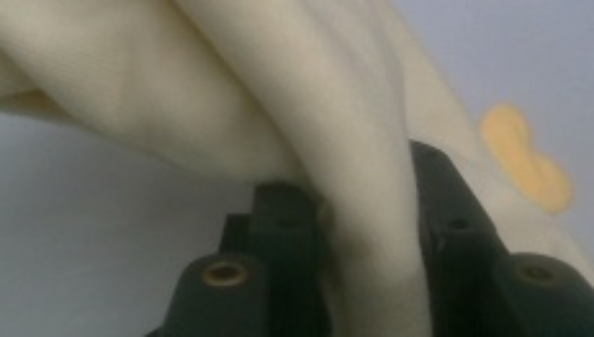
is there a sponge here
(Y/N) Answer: N.
At what distance from the camera does the fabric at [176, 37] appear? Answer: Approximately 89 mm.
